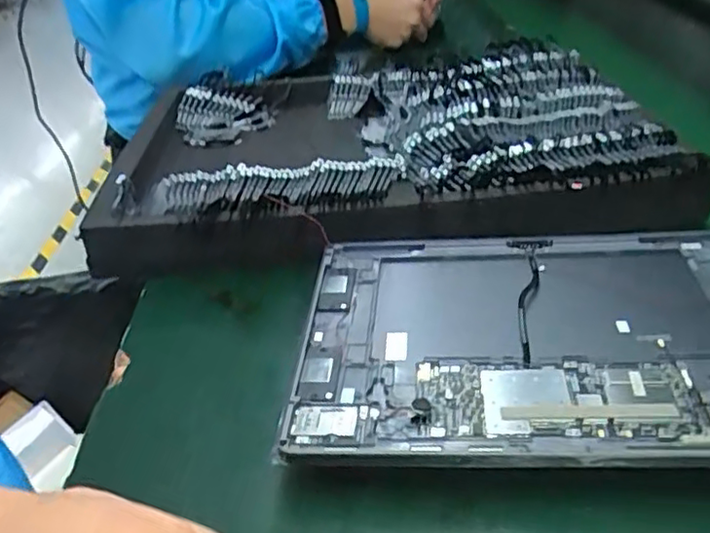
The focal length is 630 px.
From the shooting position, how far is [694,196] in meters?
0.418

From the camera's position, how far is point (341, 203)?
41.4 cm

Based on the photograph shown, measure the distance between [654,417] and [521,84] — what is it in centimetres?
37.0

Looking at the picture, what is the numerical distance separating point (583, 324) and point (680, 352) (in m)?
0.054

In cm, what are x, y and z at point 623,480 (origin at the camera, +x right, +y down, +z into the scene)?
(10.9, 8.7, 25.5)

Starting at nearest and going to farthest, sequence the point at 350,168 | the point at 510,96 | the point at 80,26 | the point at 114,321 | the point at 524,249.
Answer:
1. the point at 524,249
2. the point at 350,168
3. the point at 510,96
4. the point at 114,321
5. the point at 80,26

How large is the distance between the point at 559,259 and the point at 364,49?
0.443 metres

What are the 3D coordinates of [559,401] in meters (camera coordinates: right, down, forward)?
(0.091, 0.060, 0.281)

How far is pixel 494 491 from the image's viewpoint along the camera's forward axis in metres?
0.257

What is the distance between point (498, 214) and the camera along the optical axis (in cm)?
40.8

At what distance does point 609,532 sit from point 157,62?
64.7cm

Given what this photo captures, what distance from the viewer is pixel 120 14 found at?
0.706 m

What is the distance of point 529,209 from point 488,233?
0.038 meters

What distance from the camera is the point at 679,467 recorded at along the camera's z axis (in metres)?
0.253

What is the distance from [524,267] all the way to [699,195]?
14.2 cm

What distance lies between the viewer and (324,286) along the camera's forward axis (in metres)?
0.370

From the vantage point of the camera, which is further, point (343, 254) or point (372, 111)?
point (372, 111)

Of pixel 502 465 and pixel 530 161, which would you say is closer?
pixel 502 465

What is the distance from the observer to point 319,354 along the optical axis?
326 mm

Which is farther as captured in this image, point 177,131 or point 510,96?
point 177,131

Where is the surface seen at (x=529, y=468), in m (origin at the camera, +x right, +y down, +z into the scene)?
(0.071, 0.082, 0.258)

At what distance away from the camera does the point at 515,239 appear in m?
0.389

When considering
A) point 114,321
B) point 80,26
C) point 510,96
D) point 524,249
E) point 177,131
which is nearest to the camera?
point 524,249
